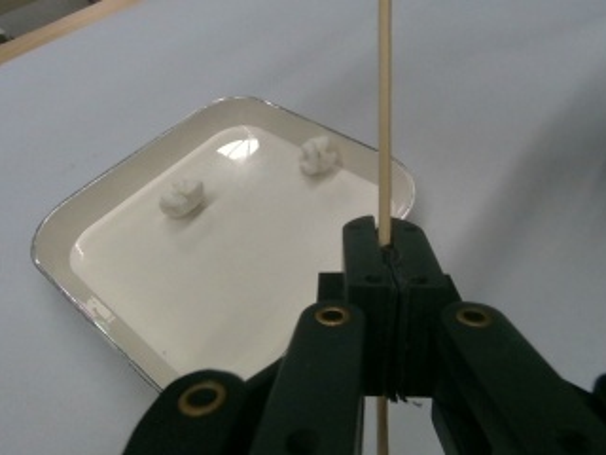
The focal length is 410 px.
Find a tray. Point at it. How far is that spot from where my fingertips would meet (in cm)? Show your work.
Where the fingertips would meet: pixel (374, 251), depth ≈ 11.2 cm
Tray: pixel (194, 287), depth ≈ 19.3 cm
Forward = object depth - fingertip depth = 19.3 - 11.2 = 8.1 cm
Right of the fingertips ≈ -7.7 cm
Down from the fingertips ≈ 2.2 cm
Total distance = sqrt(forward^2 + right^2 + down^2) = sqrt(8.1^2 + (-7.7)^2 + 2.2^2) = 11.4 cm
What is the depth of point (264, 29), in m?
0.352
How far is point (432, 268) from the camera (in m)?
0.086
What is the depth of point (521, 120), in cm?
25.3
